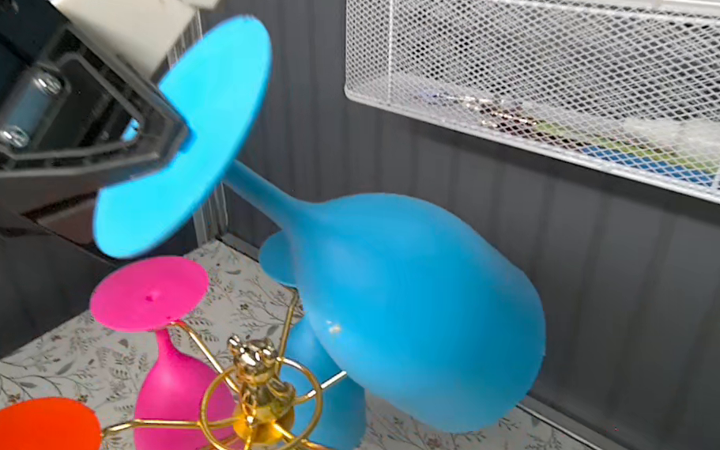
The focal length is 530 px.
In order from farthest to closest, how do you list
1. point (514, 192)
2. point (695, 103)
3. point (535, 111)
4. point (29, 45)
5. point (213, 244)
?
point (213, 244)
point (514, 192)
point (535, 111)
point (695, 103)
point (29, 45)

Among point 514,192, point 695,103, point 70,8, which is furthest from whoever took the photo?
point 514,192

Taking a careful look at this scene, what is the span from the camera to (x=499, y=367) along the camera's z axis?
0.189 metres

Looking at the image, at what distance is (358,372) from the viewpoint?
186mm

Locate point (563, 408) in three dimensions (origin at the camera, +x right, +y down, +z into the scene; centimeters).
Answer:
(25.3, 21.4, 67.8)

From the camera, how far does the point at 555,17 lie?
44.0 cm

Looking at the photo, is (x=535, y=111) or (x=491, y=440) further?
(x=491, y=440)

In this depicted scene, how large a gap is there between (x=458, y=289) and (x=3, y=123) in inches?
6.41

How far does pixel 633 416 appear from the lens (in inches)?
24.40

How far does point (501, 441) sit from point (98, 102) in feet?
1.879

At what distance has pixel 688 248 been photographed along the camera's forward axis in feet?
1.677

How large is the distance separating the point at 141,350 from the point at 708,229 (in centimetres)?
69.1

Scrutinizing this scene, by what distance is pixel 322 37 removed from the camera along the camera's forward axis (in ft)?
2.269

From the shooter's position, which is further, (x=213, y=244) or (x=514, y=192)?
(x=213, y=244)

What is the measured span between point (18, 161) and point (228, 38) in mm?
79

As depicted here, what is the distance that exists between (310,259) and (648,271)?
475 millimetres

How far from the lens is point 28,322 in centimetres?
80.6

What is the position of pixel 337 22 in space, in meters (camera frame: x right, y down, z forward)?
(-0.030, -0.238, 0.668)

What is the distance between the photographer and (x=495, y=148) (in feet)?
1.965

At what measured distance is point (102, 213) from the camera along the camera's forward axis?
16.5 cm

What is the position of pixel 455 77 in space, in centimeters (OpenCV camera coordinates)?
(8.7, -12.8, 49.4)

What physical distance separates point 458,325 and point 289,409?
148 mm

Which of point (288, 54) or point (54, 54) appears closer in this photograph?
point (54, 54)
